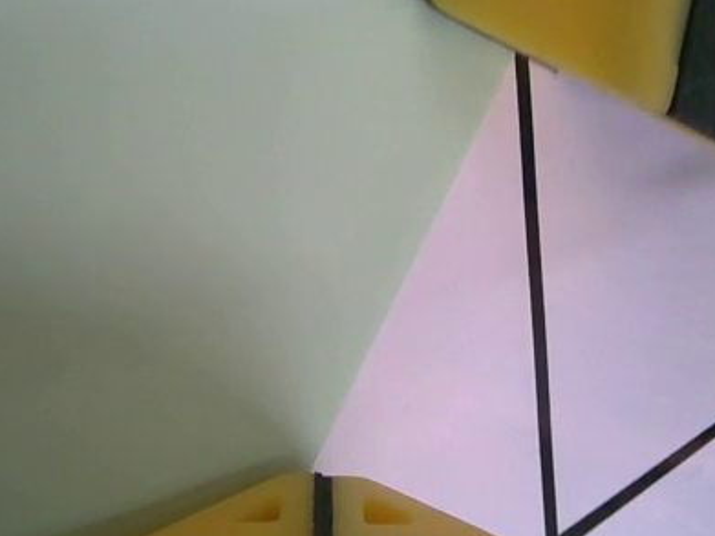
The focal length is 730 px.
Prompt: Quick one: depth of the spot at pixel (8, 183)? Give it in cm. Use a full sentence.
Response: The spot at pixel (8, 183) appears at a camera distance of 6.9 cm.

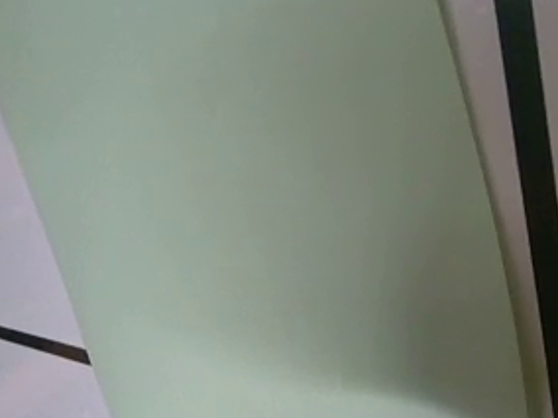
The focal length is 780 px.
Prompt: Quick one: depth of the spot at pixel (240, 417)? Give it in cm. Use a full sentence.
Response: The spot at pixel (240, 417) appears at a camera distance of 13.2 cm.

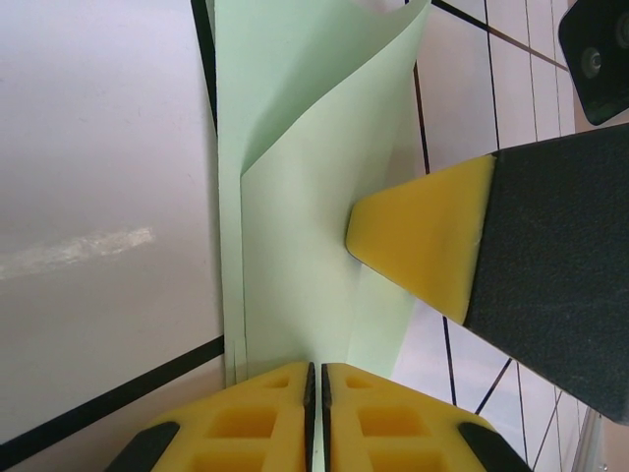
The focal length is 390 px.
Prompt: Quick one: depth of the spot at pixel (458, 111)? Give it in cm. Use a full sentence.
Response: The spot at pixel (458, 111) appears at a camera distance of 18.9 cm.

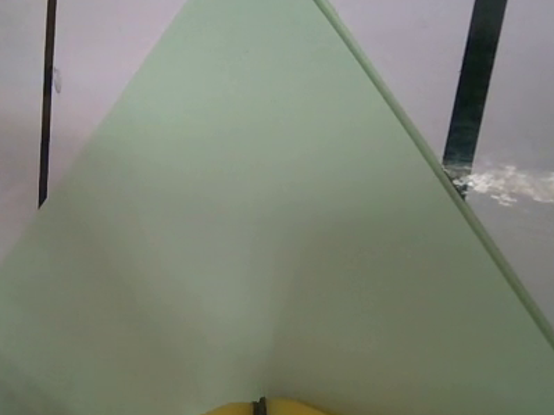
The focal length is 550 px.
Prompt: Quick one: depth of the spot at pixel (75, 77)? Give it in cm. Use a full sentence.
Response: The spot at pixel (75, 77) appears at a camera distance of 12.3 cm.

